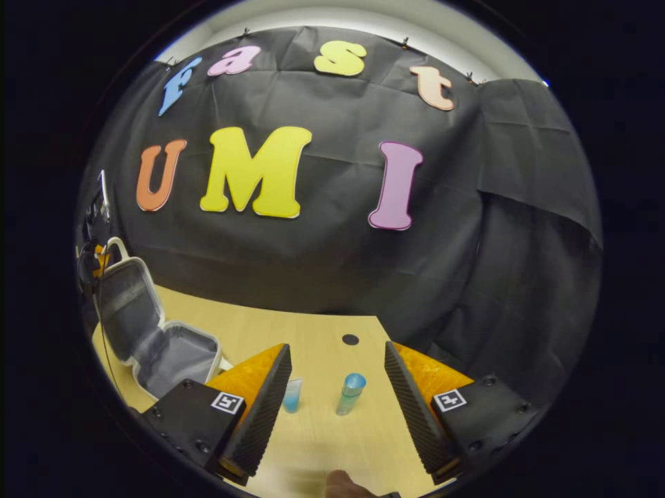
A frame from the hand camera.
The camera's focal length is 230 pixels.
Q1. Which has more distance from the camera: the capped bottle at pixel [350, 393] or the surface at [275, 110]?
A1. surface at [275, 110]

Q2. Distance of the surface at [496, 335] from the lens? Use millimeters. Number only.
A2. 672

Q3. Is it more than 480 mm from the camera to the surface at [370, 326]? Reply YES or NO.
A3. YES

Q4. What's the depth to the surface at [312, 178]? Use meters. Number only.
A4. 0.653

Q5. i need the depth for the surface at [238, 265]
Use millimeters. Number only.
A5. 696

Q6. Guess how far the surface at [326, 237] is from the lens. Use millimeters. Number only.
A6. 699

